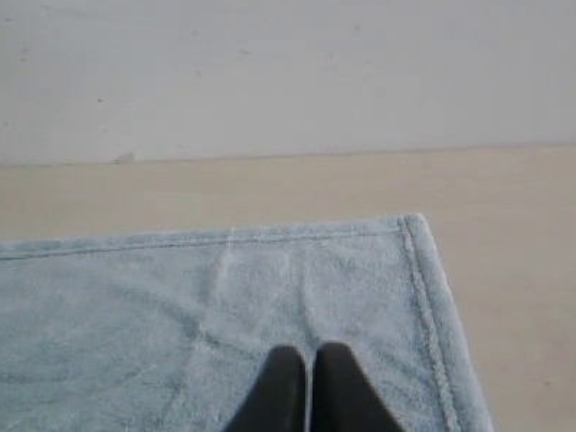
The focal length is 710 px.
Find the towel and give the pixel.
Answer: x=74, y=352
